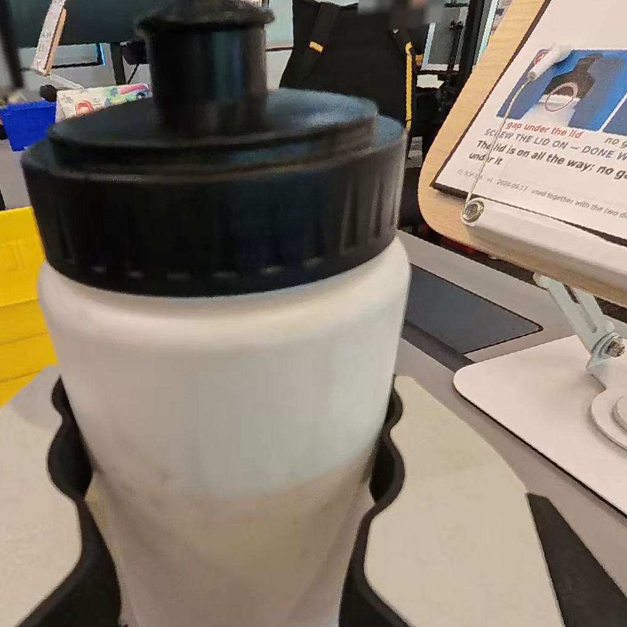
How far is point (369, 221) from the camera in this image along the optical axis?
0.265 feet

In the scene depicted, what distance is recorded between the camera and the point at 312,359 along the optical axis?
0.258ft

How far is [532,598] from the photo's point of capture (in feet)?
0.225

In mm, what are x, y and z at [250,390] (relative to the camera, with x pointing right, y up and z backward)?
(-10, -12, -76)

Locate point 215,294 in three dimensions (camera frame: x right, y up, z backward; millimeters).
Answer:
(-14, 2, -71)

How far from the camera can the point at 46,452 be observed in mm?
83

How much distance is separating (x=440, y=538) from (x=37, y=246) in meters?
0.479

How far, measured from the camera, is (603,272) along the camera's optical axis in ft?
0.822

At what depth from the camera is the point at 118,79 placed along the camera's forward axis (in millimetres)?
3625

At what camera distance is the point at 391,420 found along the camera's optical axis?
0.117 metres

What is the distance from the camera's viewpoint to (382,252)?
0.088 m

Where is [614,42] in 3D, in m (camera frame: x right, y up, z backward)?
(0.140, 0.125, -0.302)

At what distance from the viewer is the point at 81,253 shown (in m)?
0.072
